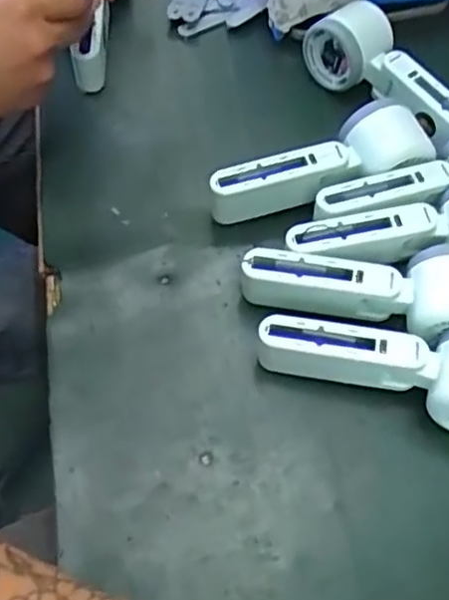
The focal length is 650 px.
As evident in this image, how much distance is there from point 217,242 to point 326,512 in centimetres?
20.9

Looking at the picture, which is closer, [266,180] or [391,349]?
[391,349]

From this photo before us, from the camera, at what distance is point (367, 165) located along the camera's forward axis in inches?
18.75

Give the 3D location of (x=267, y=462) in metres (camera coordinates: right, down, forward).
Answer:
(0.027, 0.102, 0.405)

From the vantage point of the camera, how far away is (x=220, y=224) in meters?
0.490

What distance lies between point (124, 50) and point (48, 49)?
163mm

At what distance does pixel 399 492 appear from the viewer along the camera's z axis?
0.396m

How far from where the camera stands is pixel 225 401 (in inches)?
16.70

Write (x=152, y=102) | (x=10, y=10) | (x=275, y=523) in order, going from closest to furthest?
(x=275, y=523), (x=10, y=10), (x=152, y=102)

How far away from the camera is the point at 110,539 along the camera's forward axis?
0.383 m

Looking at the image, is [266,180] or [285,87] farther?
[285,87]

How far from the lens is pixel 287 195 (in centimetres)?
47.8

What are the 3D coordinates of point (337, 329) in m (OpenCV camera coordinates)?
(0.071, 0.019, 0.409)

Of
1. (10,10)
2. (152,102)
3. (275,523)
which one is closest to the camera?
(275,523)

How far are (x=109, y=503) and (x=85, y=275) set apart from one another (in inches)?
6.15

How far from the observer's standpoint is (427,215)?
0.444 meters

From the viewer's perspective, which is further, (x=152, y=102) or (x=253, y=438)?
(x=152, y=102)

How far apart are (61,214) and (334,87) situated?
260mm

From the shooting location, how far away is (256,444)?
41.2 centimetres

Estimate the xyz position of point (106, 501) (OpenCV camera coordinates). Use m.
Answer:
(-0.072, 0.123, 0.396)

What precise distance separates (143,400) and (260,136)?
28.4cm

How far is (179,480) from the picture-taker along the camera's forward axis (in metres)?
0.403

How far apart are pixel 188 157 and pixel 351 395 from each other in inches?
9.68
